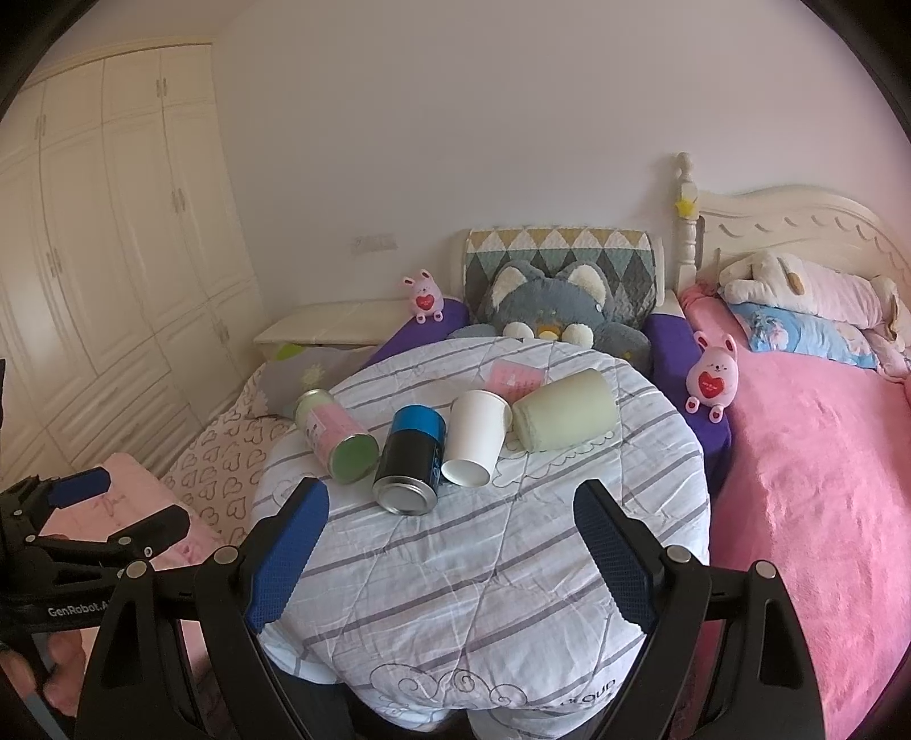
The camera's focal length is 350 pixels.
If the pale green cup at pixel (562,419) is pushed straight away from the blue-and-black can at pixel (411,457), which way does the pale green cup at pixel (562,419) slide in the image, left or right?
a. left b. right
b. right

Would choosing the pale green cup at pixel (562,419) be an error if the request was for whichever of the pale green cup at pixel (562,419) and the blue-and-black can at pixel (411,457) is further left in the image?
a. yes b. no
a. yes

